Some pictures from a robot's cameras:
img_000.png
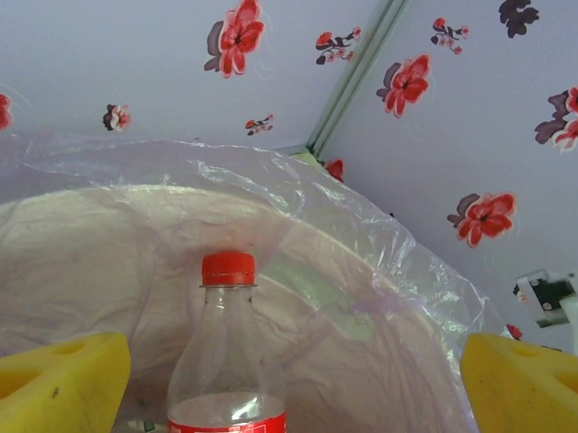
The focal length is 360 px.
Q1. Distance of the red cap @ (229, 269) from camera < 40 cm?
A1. Yes.

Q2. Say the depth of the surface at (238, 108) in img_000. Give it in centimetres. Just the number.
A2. 61.4

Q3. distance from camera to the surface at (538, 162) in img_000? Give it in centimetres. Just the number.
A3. 53.5

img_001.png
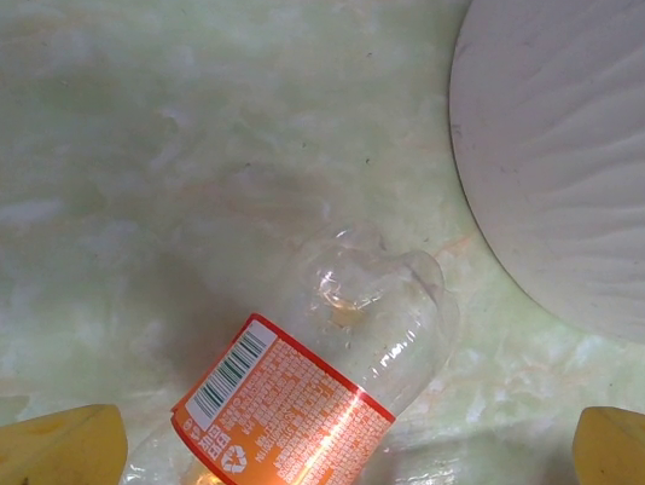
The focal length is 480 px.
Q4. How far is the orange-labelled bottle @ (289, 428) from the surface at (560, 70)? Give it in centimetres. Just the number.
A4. 12.9

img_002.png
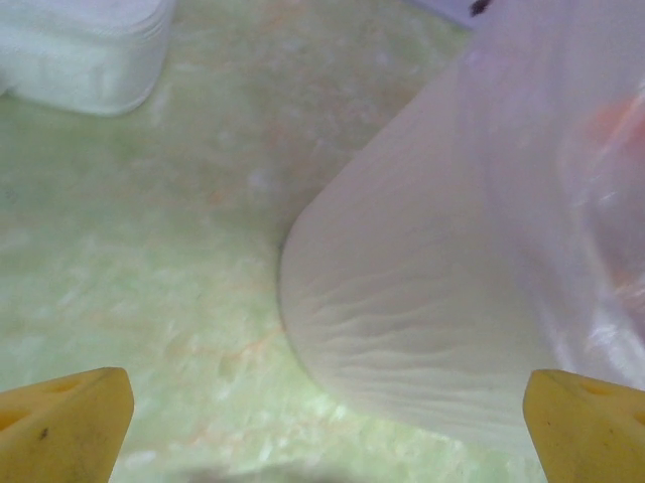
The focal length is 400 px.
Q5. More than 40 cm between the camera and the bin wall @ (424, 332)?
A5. No.

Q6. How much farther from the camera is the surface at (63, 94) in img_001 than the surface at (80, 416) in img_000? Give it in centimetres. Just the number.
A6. 9.8

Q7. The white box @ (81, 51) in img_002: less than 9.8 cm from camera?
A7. No.

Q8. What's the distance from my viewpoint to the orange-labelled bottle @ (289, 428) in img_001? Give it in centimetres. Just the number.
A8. 12.8

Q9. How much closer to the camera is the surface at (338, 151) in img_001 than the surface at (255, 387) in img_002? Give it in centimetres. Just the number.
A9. 9.2

